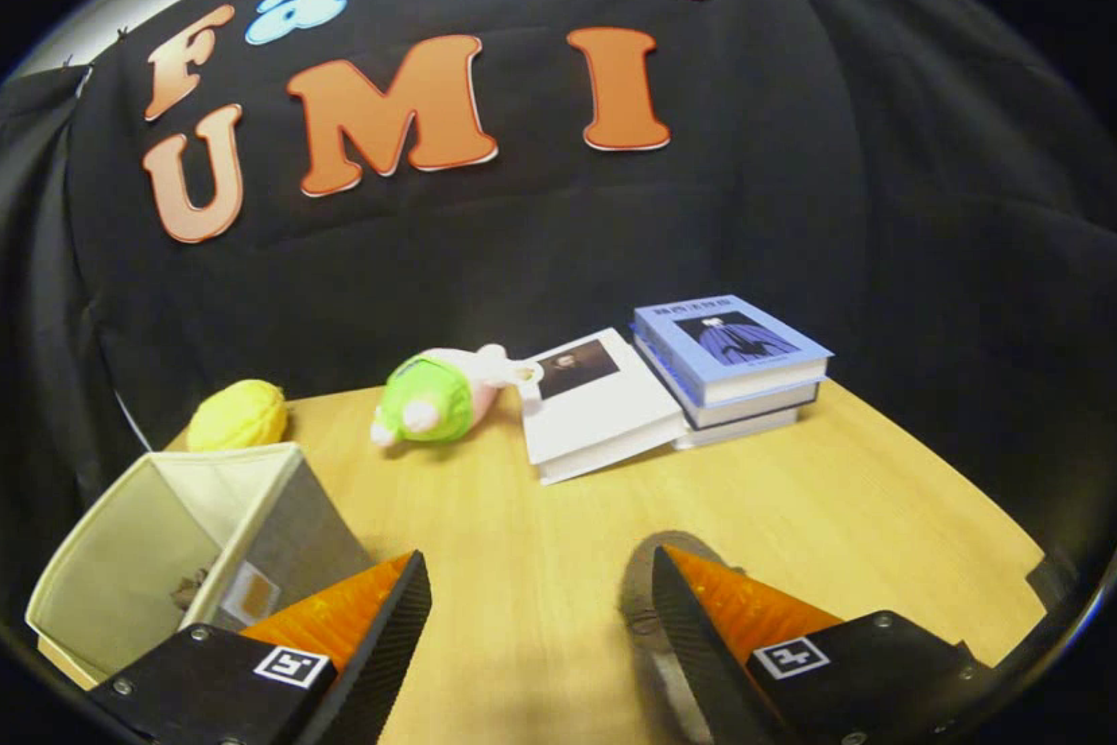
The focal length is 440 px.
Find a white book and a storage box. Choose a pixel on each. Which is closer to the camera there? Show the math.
White book: at (601, 412), depth ≈ 45.0 cm
Storage box: at (224, 513), depth ≈ 27.8 cm
Comparison: 27.8 < 45.0
Closer to the camera: storage box
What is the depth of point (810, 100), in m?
0.577
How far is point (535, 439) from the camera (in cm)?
44.9
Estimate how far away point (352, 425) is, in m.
0.615
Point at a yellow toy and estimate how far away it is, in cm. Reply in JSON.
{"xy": [241, 412], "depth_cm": 51.2}
